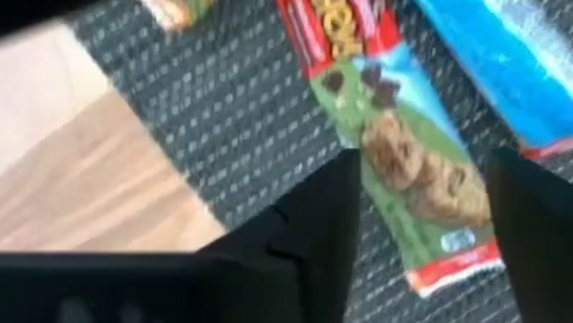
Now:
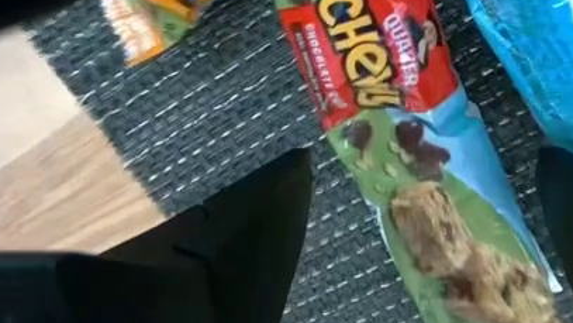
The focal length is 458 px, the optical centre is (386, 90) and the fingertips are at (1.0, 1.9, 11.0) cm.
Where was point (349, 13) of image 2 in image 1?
out of view
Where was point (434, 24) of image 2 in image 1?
out of view
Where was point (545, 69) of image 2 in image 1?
[460, 20]
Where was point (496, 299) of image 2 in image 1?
[444, 196]
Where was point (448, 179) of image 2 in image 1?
[401, 105]
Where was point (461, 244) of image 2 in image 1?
[415, 158]
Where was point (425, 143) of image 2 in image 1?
[383, 79]
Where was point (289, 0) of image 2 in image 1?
out of view
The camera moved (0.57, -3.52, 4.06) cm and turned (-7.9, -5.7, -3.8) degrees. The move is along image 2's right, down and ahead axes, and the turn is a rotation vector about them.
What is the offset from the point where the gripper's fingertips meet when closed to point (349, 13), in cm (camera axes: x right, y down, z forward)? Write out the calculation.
In image 1: out of view, so can't triangulate
Estimated depth ≈ 9.6 cm
Right of the camera = (x − centre x) × depth / focal length = (349 − 386) × 9.6 / 458 = -0.8 cm
Down from the camera = (y − centre y) × depth / focal length = (13 − 90) × 9.6 / 458 = -1.6 cm
From the fingertips = (right, down, depth) − fingertips = (-0.8, -1.6, 9.6) − (1.0, 1.9, 11.0) = (-1.8, -3.5, -1.4) cm
Is that point where the fingertips would close? no
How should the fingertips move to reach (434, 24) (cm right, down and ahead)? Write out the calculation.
In image 1: out of view, so can't triangulate
Estimated depth ≈ 10.1 cm
Right of the camera = (x − centre x) × depth / focal length = (434 − 386) × 10.1 / 458 = 1.1 cm
Down from the camera = (y − centre y) × depth / focal length = (24 − 90) × 10.1 / 458 = -1.5 cm
From the fingertips = (right, down, depth) − fingertips = (1.1, -1.5, 10.1) − (1.0, 1.9, 11.0) = (0.1, -3.4, -0.9) cm
Is that point where the fingertips would close? no
